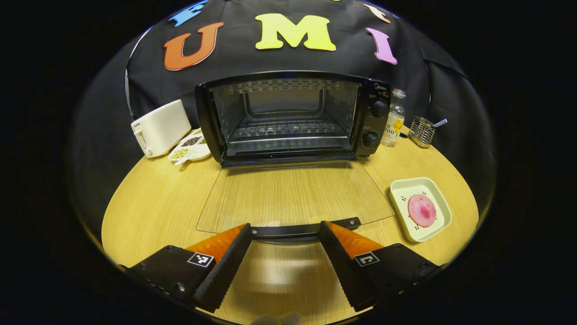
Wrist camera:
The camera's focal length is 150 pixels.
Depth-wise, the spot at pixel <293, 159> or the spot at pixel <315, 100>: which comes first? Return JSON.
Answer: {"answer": "spot at pixel <293, 159>"}
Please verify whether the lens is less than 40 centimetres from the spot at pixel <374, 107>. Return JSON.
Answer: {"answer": true}
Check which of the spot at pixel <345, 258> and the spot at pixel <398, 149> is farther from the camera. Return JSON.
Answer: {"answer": "spot at pixel <398, 149>"}
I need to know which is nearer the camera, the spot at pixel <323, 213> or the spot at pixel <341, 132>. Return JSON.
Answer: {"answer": "spot at pixel <323, 213>"}
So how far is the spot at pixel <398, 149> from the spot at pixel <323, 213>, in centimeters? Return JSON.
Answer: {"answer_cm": 32.6}
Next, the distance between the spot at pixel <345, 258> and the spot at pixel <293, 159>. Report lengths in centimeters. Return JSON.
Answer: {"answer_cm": 20.6}
